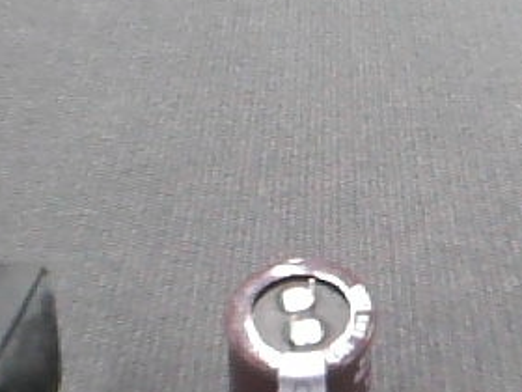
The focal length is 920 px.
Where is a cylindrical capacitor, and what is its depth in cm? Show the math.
Pixel: (299, 320)
Edges: (230, 379), (368, 379)
Apparent span = 368 - 230 = 138 px
Physical span ≈ 2.6 cm
Depth = focal length · physical span / apparent span = 920 · 2.6 / 138 = 17.3 cm
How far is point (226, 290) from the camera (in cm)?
23.5
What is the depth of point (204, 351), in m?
0.218
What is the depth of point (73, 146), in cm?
27.4
